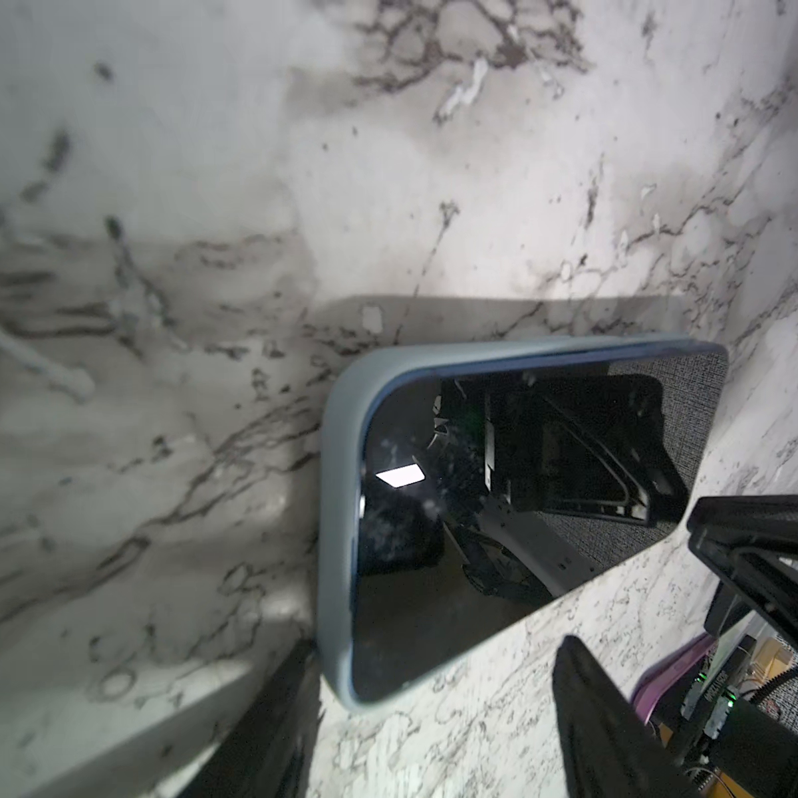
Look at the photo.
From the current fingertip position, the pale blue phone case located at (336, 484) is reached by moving seventeen millimetres to the left, thirty-nine millimetres up and seven millimetres forward.
